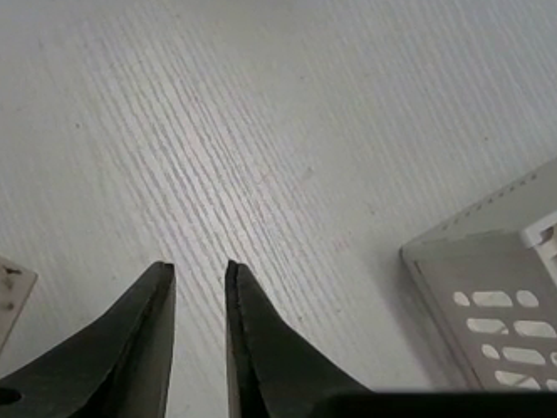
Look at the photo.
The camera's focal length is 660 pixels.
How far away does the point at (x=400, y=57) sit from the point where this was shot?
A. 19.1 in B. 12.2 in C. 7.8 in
B.
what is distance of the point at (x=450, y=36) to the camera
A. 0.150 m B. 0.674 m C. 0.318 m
C.
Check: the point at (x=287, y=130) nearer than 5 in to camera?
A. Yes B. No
B.
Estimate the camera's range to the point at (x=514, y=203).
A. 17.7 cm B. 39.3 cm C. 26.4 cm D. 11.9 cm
C.
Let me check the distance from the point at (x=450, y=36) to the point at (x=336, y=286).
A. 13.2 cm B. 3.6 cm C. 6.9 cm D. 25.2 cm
A.
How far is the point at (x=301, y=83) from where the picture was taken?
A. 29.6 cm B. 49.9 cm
A.
